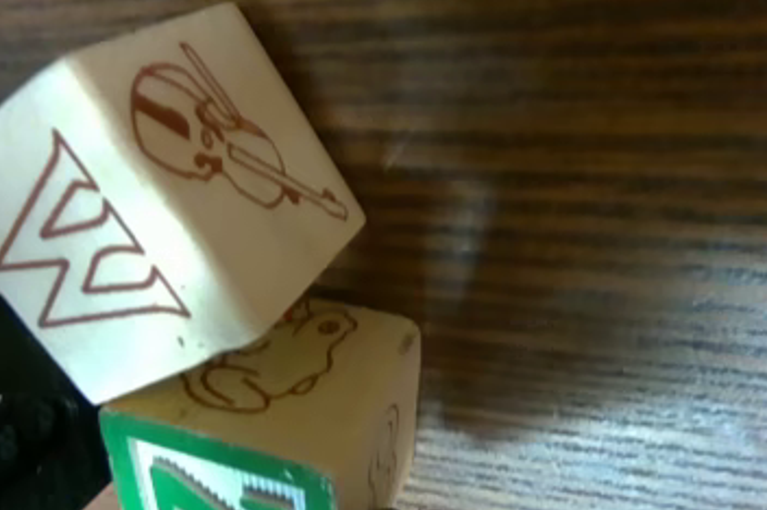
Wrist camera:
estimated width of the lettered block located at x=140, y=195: 4 cm
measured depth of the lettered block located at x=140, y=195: 6 cm
